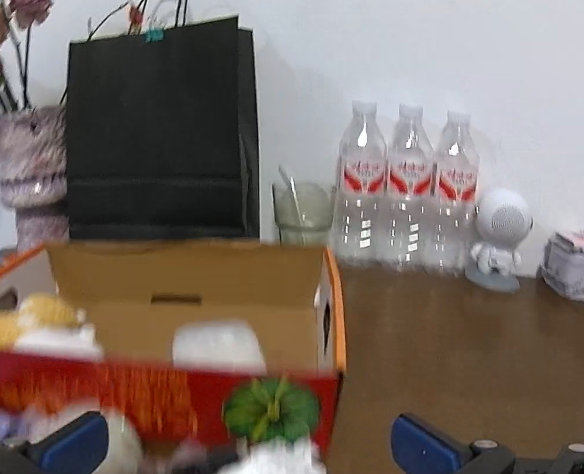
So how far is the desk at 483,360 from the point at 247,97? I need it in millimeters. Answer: 407
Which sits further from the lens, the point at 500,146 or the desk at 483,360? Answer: point at 500,146
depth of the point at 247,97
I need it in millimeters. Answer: 534
